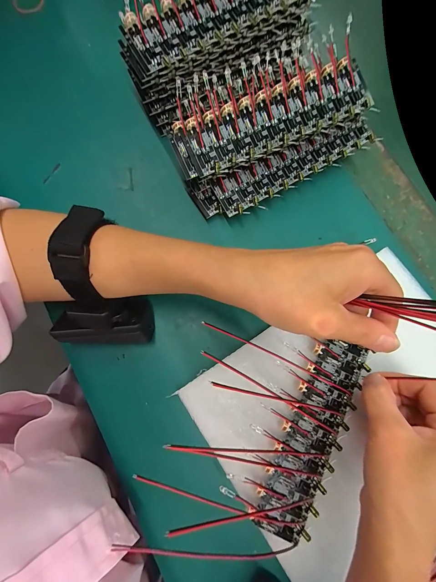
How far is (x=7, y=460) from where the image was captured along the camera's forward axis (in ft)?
0.496

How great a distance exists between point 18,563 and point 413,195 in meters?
0.382

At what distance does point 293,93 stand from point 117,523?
34.0cm

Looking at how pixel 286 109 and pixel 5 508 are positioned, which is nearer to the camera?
pixel 5 508

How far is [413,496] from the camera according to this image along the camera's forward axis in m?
0.135

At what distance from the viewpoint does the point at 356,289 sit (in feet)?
0.453

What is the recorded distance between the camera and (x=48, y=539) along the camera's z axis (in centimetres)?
13.4

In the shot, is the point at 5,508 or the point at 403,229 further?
the point at 403,229

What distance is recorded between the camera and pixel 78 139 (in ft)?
1.279

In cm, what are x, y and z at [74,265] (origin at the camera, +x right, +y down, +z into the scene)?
(-8.9, -1.6, 16.0)

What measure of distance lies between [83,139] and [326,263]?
16.62 inches

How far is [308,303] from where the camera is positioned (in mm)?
135

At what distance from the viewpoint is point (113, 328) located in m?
0.189

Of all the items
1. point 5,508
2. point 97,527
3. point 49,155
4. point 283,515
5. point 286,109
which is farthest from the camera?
point 49,155

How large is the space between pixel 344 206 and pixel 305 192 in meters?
0.041

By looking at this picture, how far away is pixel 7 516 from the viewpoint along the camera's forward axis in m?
0.126

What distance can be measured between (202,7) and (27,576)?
0.379m

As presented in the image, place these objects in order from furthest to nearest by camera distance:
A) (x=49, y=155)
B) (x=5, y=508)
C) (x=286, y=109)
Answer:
(x=49, y=155) > (x=286, y=109) > (x=5, y=508)

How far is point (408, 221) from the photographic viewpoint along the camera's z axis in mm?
245

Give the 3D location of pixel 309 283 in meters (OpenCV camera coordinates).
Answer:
(0.048, -0.004, 0.135)

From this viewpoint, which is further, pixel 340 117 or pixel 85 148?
pixel 85 148

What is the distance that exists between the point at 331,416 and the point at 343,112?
0.819ft

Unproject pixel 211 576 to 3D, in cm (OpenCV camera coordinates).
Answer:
(-0.5, 21.3, 19.3)
